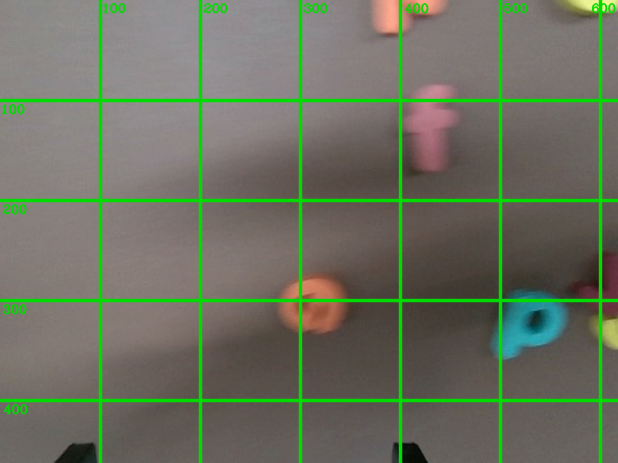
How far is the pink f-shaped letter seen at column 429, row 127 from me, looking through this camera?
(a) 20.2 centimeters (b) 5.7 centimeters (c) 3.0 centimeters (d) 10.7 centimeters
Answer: a
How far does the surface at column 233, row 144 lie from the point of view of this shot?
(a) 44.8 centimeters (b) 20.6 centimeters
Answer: b
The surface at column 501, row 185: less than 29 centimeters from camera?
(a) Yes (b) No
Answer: a
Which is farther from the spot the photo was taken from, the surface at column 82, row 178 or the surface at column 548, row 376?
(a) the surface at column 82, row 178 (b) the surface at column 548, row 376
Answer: b
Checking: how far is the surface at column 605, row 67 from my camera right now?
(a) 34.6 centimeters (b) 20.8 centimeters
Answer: b
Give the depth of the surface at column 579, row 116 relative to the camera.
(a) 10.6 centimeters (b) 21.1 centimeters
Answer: b
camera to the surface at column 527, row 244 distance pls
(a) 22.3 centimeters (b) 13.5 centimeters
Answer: a
